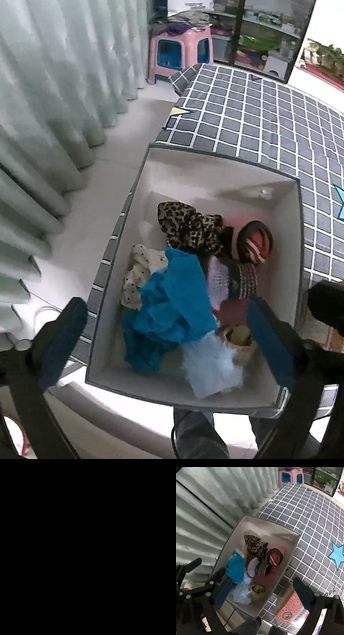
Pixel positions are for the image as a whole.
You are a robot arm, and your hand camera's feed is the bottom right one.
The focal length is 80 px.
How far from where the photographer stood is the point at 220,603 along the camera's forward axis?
6.5cm

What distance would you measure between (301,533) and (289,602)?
266 millimetres

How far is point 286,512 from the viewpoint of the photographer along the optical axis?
1.076 feet

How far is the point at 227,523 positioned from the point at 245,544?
0.637m

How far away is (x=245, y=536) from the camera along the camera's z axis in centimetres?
28.5

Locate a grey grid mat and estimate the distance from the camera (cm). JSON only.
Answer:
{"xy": [319, 531], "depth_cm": 27.1}

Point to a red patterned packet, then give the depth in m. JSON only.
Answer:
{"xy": [290, 607], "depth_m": 0.118}

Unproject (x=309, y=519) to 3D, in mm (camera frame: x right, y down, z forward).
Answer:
(226, -151, 294)

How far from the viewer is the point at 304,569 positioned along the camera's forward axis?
0.258 m

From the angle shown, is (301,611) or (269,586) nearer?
(301,611)

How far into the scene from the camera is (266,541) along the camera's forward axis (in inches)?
12.46

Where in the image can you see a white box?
(292, 545)

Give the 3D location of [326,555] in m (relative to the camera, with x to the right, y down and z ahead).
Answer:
(0.273, 0.013, 0.244)

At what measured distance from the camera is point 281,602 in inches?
6.06

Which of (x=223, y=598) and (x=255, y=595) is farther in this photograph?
(x=255, y=595)

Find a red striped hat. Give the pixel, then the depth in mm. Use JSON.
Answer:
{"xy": [274, 557], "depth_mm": 238}

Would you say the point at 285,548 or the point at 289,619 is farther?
the point at 285,548

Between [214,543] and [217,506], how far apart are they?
0.411 m

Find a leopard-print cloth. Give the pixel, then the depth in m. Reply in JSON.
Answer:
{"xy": [255, 545], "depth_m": 0.283}

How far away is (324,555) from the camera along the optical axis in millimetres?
246

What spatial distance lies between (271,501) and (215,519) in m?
0.557

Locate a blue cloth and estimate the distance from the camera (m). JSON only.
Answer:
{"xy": [235, 569], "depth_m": 0.212}

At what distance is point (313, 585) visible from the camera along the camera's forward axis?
233 millimetres
